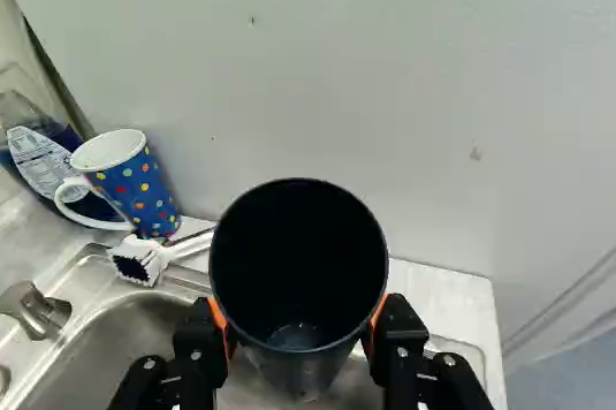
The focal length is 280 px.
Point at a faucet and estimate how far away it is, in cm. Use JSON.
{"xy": [21, 306], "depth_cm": 28.0}
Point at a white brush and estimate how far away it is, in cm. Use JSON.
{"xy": [141, 260], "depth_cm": 33.8}
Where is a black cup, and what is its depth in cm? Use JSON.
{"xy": [299, 255], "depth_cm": 19.0}
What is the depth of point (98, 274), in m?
0.393
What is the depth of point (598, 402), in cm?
95.4
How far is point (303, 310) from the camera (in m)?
0.233
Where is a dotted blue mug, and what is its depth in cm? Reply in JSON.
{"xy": [115, 162], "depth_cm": 31.3}
